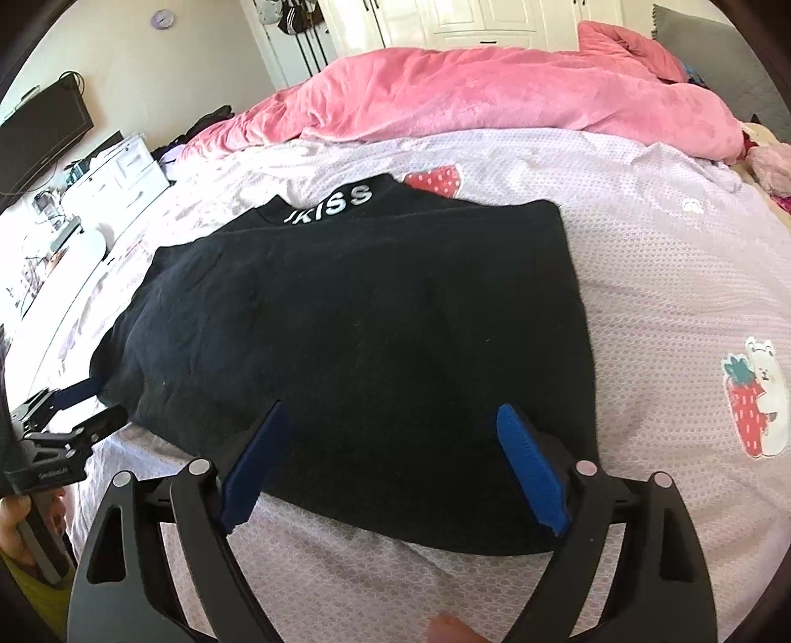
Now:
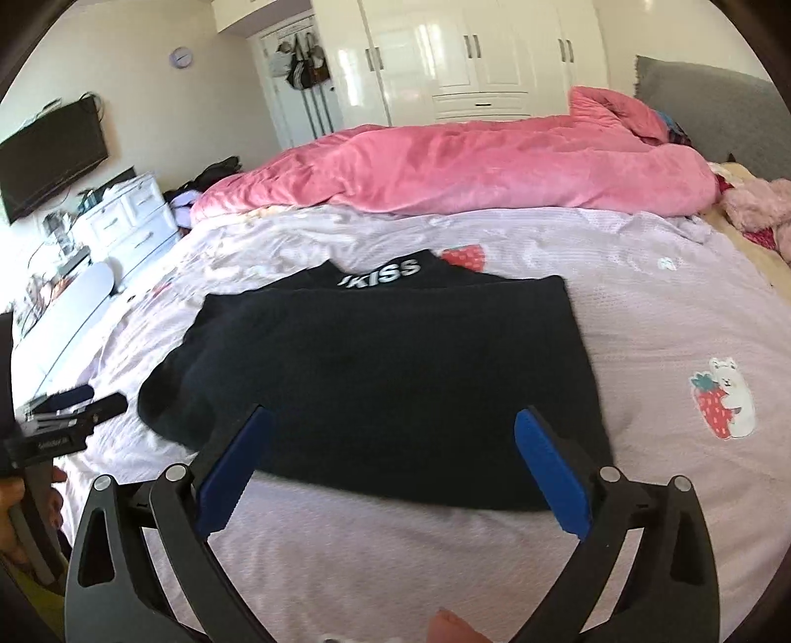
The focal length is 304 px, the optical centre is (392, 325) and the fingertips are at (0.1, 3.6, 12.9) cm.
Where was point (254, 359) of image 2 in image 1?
[180, 316]
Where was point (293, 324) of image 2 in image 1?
[224, 272]
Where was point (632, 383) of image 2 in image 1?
[646, 360]
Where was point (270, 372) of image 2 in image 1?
[189, 330]
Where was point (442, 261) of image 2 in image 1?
[403, 186]
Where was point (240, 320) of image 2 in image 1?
[178, 272]
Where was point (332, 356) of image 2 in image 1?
[249, 308]
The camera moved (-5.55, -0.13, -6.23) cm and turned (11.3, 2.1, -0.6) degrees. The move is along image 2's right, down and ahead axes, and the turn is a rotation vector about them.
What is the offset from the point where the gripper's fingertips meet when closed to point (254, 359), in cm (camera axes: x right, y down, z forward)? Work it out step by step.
Match in image 1: (180, 316)
Lens distortion: too large to triangulate
Depth by eye ~ 26.4 cm
Right of the camera ~ -13.0 cm
Down from the camera ~ 3.2 cm
From the fingertips = (right, down, depth) - fingertips = (-13.0, 3.2, 26.4) - (0.1, 3.6, 12.9) = (-13.1, -0.4, 13.5) cm
Between the fingers? no
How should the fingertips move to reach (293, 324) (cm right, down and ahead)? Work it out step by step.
Match in image 1: (224, 272)
Lens distortion: too large to triangulate
Depth by eye ~ 29.0 cm
Right of the camera ~ -9.8 cm
Down from the camera ~ -0.1 cm
From the fingertips = (right, down, depth) - fingertips = (-9.8, -0.1, 29.0) - (0.1, 3.6, 12.9) = (-9.9, -3.7, 16.1) cm
Between the fingers? no
